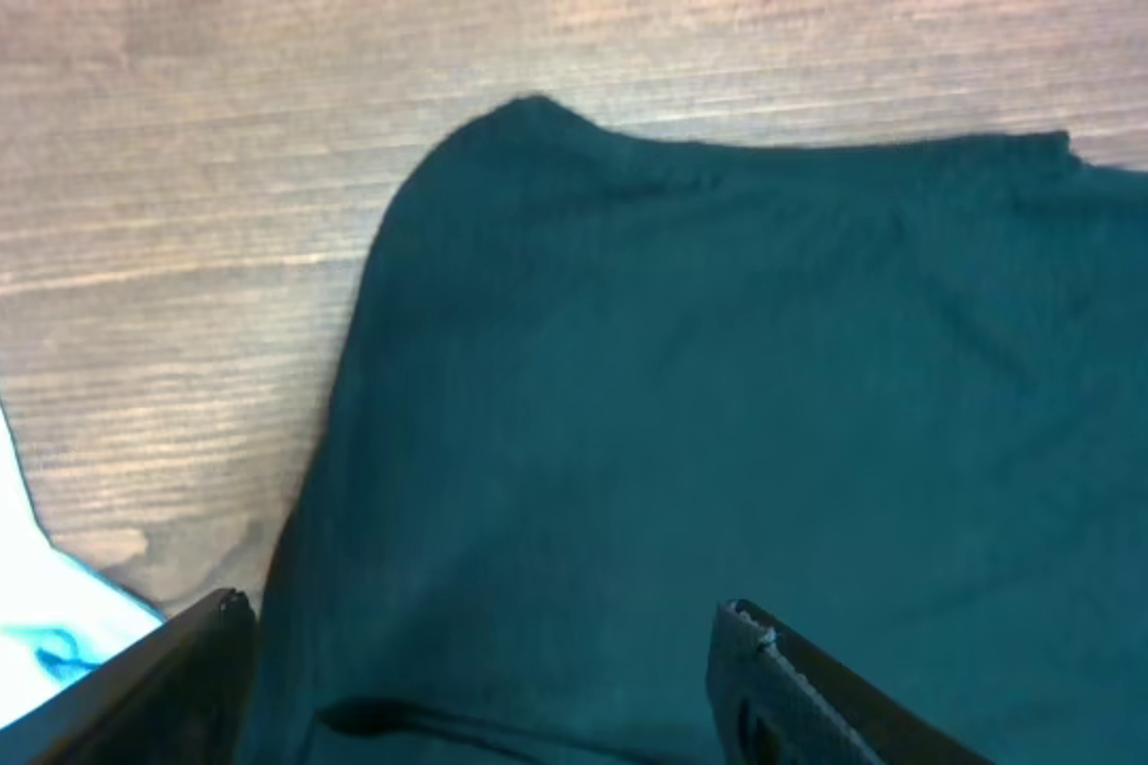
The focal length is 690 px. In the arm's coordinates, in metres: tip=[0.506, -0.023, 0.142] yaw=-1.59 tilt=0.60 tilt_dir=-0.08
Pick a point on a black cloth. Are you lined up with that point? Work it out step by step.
Black cloth: at (743, 372)
Spot straight below the gripper: (465, 544)
Gap right in the image ≈ 0.098 m
Gap up in the image ≈ 0.062 m
Image right, in the arm's axes = (cos(yaw), sin(yaw)) = (cos(-1.59), sin(-1.59)) = (-0.019, -1.000)
Image up, in the arm's axes = (-sin(yaw), cos(yaw)) = (1.000, -0.019)
Move = gap right × image right + gap up × image up = 0.098 × (-0.019, -1.000) + 0.062 × (1.000, -0.019) = (0.060, -0.099) m
Goal = tip + move = (0.506, -0.023) + (0.060, -0.099) = (0.566, -0.122) m
Length of the move = √(0.060² + (-0.099)²) = 0.116 m
Lined up (within 0.02 m)? 0.116 ≥ 0.02, so no
